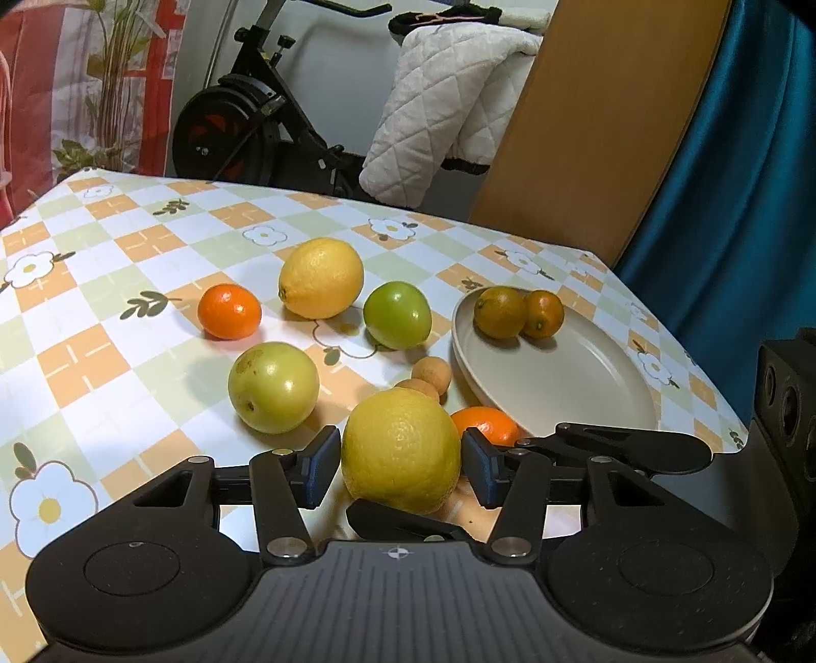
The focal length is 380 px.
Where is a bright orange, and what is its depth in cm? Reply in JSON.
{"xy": [228, 307], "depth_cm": 21.6}
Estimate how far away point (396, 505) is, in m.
0.141
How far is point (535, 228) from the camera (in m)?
0.689
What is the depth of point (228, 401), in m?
0.199
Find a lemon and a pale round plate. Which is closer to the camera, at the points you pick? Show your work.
Lemon: at (401, 459), depth ≈ 13.9 cm
Pale round plate: at (576, 376), depth ≈ 30.9 cm
Compare the depths: 13.9 < 30.9
Closer to the camera: lemon
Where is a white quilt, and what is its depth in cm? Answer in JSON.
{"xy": [460, 77], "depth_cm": 64.4}
